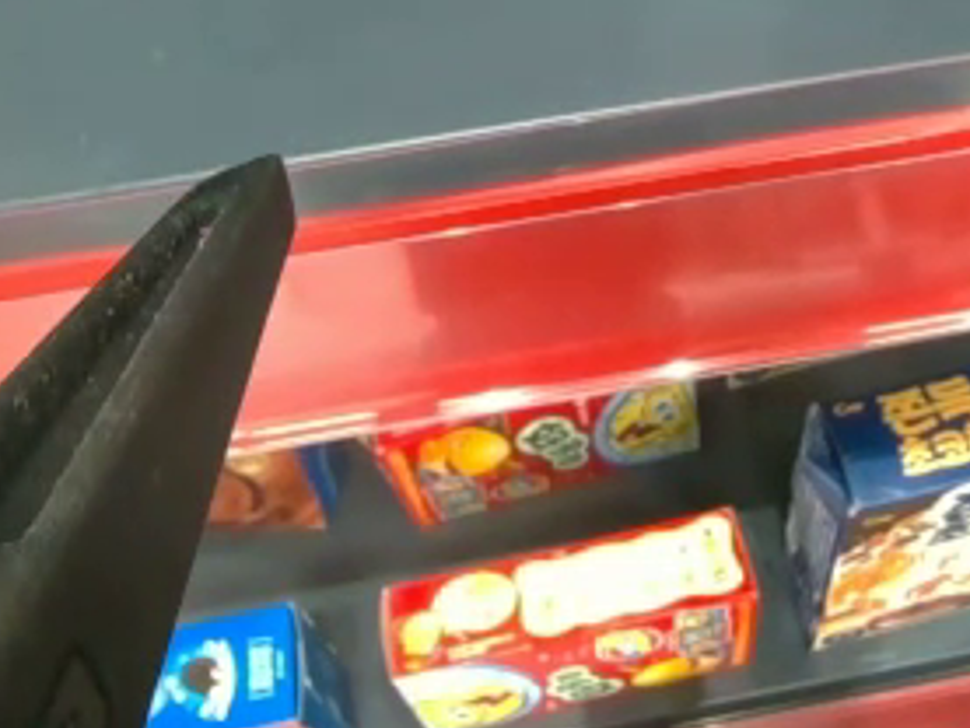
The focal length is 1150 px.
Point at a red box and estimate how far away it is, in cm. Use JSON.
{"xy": [530, 631], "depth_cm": 45.5}
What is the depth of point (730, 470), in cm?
57.2
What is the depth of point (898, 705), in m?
0.516
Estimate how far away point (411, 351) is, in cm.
19.1
